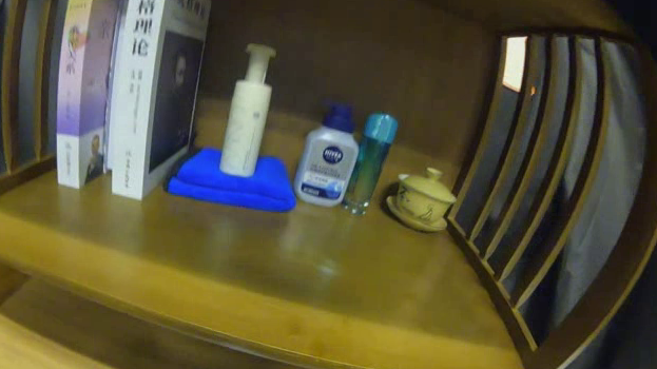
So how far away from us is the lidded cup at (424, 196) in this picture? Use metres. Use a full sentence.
The estimated depth of the lidded cup at (424, 196) from the camera is 0.423 meters.
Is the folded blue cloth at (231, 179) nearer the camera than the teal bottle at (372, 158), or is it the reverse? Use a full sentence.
Between the folded blue cloth at (231, 179) and the teal bottle at (372, 158), the one more in the foreground is the folded blue cloth.
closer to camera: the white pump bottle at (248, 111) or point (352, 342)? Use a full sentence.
Comparing how far the white pump bottle at (248, 111) and point (352, 342) are from the camera, the nearer is point (352, 342).
